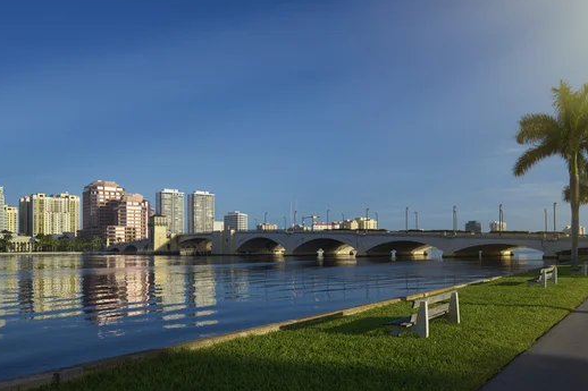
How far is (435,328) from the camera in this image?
31.9ft

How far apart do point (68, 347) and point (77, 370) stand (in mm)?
6424

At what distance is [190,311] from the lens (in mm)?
18938

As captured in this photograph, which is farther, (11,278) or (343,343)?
(11,278)

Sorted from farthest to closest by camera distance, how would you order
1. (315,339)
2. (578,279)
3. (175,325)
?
(578,279)
(175,325)
(315,339)

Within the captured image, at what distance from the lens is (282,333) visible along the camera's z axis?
32.0 feet

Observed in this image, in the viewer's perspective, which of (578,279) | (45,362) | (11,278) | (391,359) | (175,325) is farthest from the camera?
(11,278)

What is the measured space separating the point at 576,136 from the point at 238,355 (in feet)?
77.9

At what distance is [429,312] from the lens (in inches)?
369

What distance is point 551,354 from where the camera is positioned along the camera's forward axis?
25.4 ft

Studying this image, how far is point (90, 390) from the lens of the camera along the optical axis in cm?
611

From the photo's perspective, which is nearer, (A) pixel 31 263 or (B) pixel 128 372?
(B) pixel 128 372

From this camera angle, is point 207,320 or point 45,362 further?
point 207,320

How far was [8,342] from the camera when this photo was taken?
13.2m

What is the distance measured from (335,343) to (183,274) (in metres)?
37.2

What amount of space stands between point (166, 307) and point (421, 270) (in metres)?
33.4

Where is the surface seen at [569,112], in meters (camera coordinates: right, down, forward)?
(14.27, -4.29, 25.03)

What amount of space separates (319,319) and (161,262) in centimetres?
7196

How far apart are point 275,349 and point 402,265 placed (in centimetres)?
5282

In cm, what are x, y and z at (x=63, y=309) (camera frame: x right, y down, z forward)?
(-944, 470, 2038)

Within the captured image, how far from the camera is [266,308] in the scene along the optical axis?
19586mm

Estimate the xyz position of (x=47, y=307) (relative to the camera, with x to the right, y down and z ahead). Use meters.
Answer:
(-10.48, 4.79, 21.19)

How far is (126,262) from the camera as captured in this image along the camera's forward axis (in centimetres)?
8036
